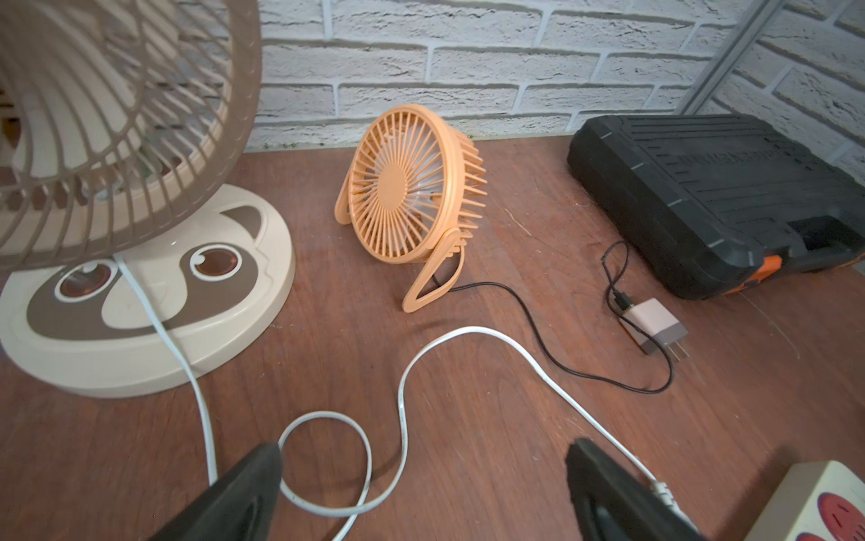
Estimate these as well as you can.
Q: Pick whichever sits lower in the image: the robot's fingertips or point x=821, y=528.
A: Point x=821, y=528.
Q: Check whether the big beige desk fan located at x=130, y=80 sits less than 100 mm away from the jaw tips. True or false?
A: False.
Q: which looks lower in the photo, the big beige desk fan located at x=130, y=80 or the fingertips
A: The fingertips.
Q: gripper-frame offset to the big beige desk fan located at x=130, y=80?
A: Left 148 mm, up 102 mm, forward 115 mm.
